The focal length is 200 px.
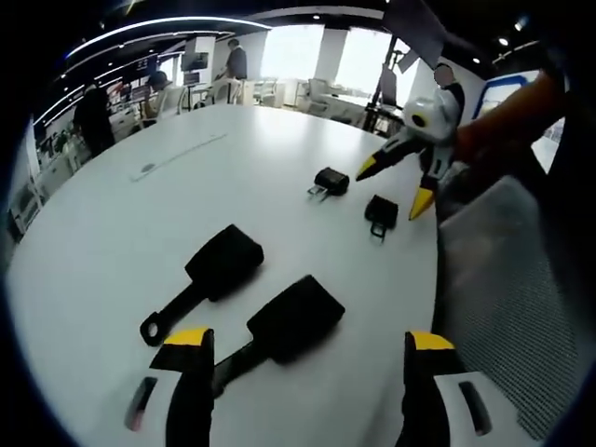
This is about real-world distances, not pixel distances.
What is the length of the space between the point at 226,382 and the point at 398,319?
0.179 metres

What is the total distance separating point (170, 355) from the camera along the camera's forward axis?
62 mm

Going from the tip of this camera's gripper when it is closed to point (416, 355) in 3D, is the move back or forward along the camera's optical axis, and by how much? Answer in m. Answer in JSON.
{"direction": "back", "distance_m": 0.044}

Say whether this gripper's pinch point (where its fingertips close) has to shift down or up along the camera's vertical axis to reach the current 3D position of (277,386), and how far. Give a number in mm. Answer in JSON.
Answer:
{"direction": "down", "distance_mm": 64}

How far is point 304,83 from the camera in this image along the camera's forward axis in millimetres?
3170

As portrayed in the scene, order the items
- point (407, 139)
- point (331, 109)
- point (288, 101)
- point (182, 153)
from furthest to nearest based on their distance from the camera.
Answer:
point (288, 101) → point (331, 109) → point (182, 153) → point (407, 139)

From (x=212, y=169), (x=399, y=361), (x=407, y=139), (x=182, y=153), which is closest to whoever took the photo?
(x=399, y=361)

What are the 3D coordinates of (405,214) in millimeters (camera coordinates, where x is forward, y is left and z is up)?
(322, -176, 43)

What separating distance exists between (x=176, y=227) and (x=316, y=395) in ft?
0.834

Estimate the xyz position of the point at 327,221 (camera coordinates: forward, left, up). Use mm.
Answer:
(274, -28, 24)

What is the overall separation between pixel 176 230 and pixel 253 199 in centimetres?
12.2

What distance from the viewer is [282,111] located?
2.519 ft

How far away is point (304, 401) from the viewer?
121 millimetres

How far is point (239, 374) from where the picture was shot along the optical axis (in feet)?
0.423

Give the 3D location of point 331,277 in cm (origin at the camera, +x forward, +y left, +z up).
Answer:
(21.1, -2.7, -4.3)

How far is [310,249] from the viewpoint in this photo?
0.235 meters

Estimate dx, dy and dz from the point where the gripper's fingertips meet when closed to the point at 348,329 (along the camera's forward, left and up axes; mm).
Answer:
(58, -36, -29)

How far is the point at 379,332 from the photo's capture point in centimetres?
17.3

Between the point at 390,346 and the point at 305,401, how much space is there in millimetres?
97

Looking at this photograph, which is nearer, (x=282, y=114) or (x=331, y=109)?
(x=282, y=114)

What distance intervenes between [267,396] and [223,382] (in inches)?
1.49

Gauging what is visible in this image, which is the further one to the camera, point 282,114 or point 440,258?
point 282,114

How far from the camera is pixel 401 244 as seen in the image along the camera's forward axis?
266mm

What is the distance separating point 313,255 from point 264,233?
67 mm

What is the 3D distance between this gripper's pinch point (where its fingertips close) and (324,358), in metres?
0.060

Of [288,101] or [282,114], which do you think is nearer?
[282,114]

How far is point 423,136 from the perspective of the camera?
232 millimetres
